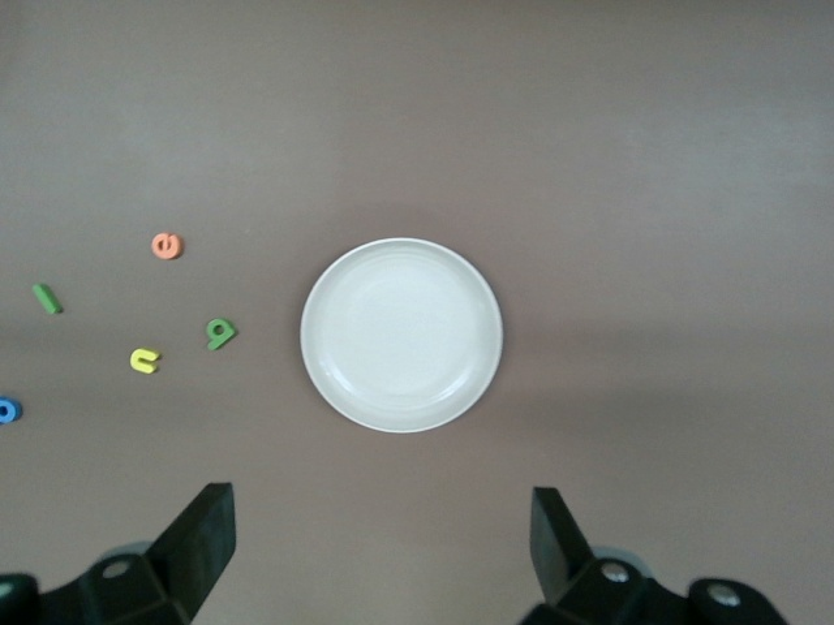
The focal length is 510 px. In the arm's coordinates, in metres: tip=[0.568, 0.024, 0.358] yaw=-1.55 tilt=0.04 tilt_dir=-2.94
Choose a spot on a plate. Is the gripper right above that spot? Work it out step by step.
Plate: pixel (404, 332)
Where the gripper would land: (403, 319)
Gap right in the image ≈ 0.000 m
Gap up in the image ≈ -0.014 m
Image right, in the arm's axes = (cos(yaw), sin(yaw)) = (cos(-1.55), sin(-1.55)) = (0.021, -1.000)
Image up, in the arm's axes = (-sin(yaw), cos(yaw)) = (1.000, 0.021)
Move = gap right × image right + gap up × image up = 0.000 × (0.021, -1.000) + (-0.014) × (1.000, 0.021) = (-0.014, 0.000) m
Goal = tip + move = (0.568, 0.024) + (-0.014, 0.000) = (0.554, 0.024) m
Length of the move = √((-0.014)² + 0.000²) = 0.014 m
Lined up (within 0.02 m)? 0.014 < 0.02, so yes
